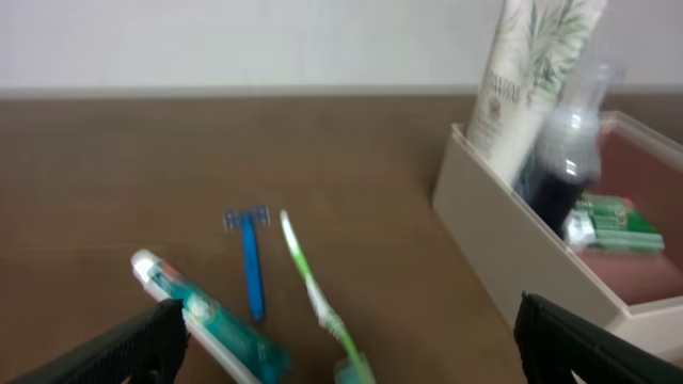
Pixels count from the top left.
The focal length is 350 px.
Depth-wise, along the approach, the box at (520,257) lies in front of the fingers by 0.124 m.
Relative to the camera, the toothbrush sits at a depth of 0.246 m.
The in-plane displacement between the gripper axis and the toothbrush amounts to 0.009 m left and 0.118 m down.
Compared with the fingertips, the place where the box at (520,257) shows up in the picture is higher.
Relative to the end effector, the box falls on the right.
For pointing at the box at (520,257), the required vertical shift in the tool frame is down.
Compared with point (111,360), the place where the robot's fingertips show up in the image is higher.
